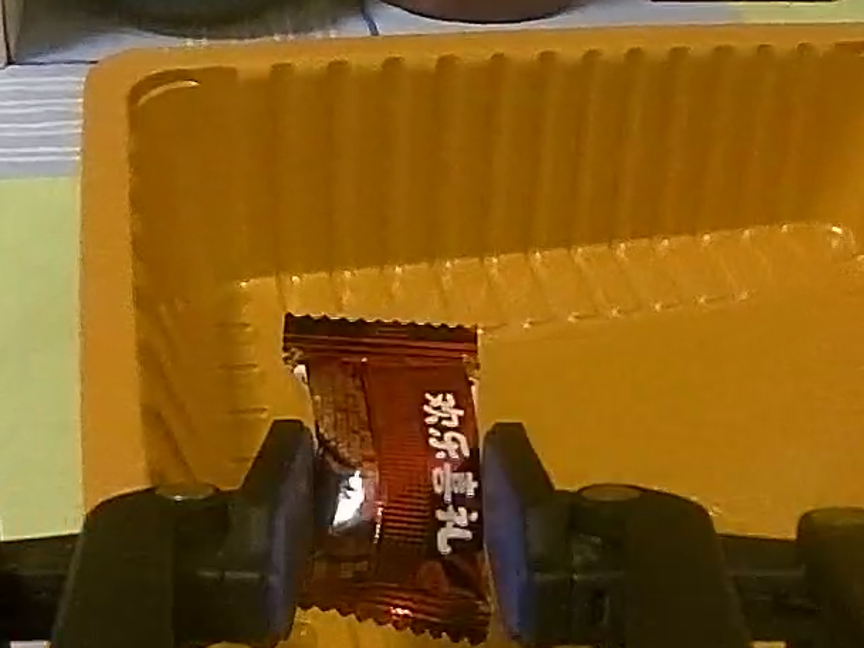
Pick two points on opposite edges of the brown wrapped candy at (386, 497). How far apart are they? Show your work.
True size ≈ 4.6 cm
Edge pixels: (380, 321), (392, 627)
Apparent size = √((392 − 380)² + (627 − 321)²) = 306 px
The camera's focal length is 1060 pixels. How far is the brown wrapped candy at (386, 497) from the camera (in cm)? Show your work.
Depth = focal length × true size ÷ apparent size = 1060 × 4.6 ÷ 306 = 15.9 cm
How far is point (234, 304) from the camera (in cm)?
29.9
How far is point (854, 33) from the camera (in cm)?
32.8
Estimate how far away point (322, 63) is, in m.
0.289
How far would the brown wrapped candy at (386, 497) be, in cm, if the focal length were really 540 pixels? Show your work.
Depth = focal length × true size ÷ apparent size = 540 × 4.6 ÷ 306 = 8.1 cm
